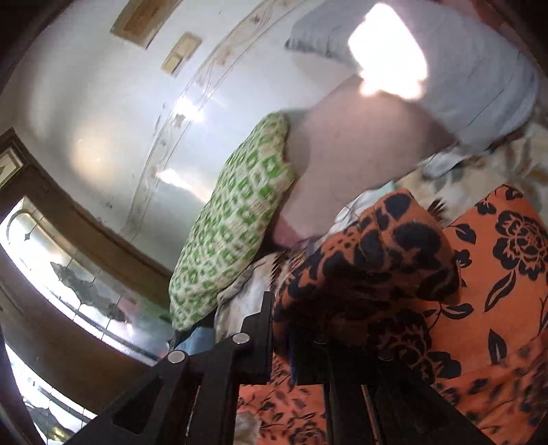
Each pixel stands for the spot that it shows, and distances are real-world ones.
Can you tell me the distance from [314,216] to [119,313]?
3.561 feet

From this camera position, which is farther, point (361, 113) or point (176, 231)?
point (176, 231)

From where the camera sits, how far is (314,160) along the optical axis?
430mm

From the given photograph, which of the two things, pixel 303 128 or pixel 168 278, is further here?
pixel 168 278

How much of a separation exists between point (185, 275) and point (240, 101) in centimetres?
58.0

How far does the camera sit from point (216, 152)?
2.329 ft

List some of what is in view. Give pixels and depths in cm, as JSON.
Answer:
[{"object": "pillow", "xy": [236, 219], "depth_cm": 45.4}]

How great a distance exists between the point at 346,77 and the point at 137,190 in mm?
1022

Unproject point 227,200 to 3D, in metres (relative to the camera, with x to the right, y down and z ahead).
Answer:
(-0.122, -0.097, 0.490)

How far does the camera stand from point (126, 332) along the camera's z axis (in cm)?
80.9

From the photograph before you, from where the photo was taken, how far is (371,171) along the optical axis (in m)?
0.378

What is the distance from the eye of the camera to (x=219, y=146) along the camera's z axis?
2.274 feet

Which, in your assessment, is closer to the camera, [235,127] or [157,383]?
[157,383]

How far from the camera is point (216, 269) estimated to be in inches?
20.26

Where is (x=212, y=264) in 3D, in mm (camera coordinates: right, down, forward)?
(-167, 60, 518)

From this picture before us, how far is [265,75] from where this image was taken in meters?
0.503

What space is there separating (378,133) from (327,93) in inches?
12.21

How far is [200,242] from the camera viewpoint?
56.5cm
